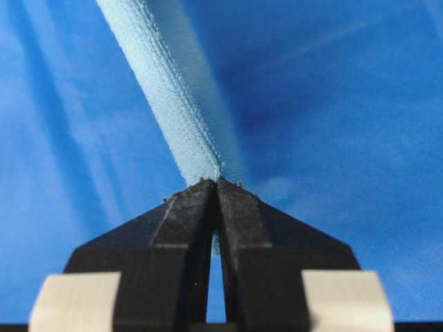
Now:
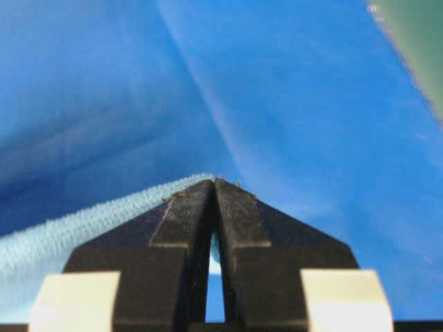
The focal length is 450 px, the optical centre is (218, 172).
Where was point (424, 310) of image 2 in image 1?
out of view
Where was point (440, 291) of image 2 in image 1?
out of view
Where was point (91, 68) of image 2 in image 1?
out of view
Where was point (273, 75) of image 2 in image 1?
out of view
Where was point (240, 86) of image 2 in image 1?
out of view
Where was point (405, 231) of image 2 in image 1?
out of view
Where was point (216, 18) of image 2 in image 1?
out of view
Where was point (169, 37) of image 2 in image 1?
out of view
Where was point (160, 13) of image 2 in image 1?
out of view
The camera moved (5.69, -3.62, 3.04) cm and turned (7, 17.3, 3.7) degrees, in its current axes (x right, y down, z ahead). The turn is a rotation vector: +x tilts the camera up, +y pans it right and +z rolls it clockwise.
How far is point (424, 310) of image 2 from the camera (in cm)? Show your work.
Match in image 1: out of view, so can't triangulate
Depth ≈ 30.1 cm
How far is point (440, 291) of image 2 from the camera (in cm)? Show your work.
Match in image 1: out of view, so can't triangulate
Depth ≈ 30.5 cm
